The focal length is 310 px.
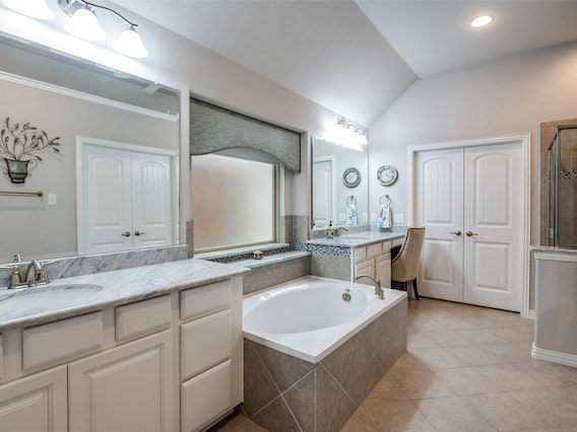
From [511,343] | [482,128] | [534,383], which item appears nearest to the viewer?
[534,383]

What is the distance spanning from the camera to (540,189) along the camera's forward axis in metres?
3.32

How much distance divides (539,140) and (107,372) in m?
4.25

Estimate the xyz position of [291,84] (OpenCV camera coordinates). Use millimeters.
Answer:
(23, -1255, 2954)

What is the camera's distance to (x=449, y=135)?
386cm

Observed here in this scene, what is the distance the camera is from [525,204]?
342 centimetres

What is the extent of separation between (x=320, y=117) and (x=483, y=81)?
197cm

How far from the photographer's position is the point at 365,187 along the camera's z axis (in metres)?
4.41

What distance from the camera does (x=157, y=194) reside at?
2031 mm

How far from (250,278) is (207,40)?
1.84 meters

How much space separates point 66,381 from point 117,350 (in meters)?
0.18

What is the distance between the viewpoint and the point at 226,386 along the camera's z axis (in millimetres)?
1696

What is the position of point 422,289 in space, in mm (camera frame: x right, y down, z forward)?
(1790, 989, 4177)

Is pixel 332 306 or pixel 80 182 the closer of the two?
pixel 80 182

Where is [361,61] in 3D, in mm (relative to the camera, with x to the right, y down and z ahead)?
(742, -1585, 3179)

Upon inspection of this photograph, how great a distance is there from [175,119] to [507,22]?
3096 millimetres

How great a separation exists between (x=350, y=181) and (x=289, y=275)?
1858 mm

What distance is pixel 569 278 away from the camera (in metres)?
2.34

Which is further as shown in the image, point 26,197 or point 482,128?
point 482,128

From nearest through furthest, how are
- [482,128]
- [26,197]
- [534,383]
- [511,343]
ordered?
[26,197], [534,383], [511,343], [482,128]

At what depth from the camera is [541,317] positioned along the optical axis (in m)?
2.46

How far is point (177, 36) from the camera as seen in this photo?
2045 mm

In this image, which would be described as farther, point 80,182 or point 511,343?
point 511,343
